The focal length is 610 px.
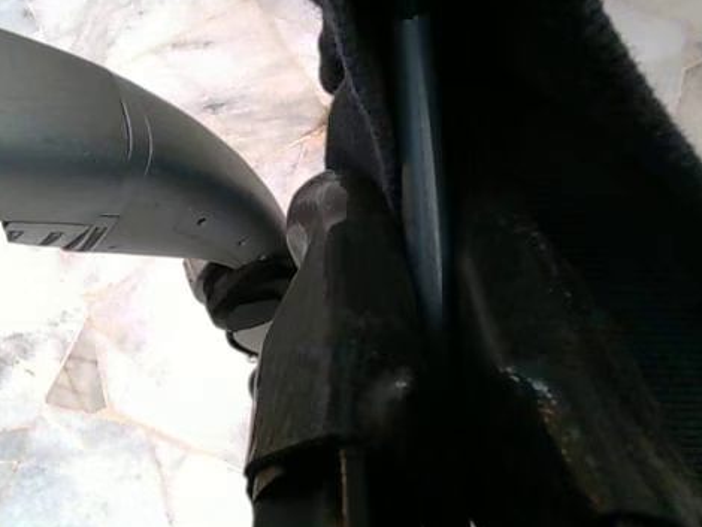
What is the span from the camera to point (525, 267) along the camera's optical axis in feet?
0.208

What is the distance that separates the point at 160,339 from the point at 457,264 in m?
0.819

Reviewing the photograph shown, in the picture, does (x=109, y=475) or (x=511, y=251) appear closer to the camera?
(x=511, y=251)

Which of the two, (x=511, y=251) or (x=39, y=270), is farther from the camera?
(x=39, y=270)

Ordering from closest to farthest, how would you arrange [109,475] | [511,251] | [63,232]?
[511,251], [63,232], [109,475]

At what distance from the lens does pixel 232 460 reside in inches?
30.22

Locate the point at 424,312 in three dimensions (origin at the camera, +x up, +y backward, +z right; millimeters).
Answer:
(-5, -66, 8)

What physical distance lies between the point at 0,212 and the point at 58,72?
0.065 metres

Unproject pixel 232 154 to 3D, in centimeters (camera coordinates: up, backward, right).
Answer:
(6.5, -35.2, -7.1)

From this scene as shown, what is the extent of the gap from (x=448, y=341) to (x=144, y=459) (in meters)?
0.808

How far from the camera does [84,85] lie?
26.0 cm

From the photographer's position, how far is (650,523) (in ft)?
0.224

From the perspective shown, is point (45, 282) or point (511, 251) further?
point (45, 282)

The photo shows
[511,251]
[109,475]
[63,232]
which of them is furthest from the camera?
[109,475]

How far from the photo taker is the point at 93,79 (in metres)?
0.265

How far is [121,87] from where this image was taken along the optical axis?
0.279 meters

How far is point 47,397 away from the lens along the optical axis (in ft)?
2.726

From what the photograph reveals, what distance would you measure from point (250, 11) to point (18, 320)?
1.995ft

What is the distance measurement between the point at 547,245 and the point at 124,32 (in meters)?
1.100

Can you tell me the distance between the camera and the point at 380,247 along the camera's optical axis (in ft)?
0.227

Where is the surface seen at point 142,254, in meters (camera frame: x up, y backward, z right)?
(0.005, -0.328, -0.115)

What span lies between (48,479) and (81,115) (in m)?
0.701

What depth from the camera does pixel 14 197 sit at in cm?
24.9
